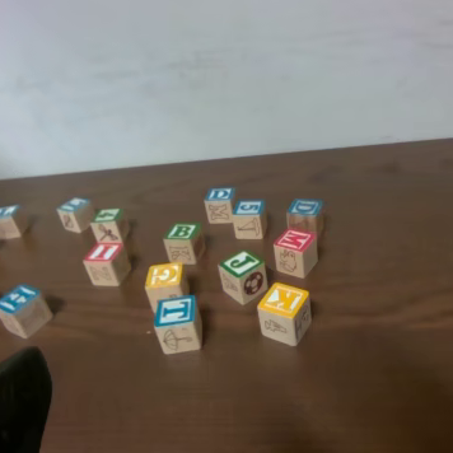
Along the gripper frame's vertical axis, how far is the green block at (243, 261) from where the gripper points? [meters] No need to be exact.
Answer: down 0.11 meters
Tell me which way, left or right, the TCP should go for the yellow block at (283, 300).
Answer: right
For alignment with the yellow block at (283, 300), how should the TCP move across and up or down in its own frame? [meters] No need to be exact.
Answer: right 0.03 meters, down 0.11 meters
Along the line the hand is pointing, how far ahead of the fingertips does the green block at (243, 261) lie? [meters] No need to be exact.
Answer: 0.24 meters
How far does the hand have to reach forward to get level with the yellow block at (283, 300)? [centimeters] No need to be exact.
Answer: 18 centimeters
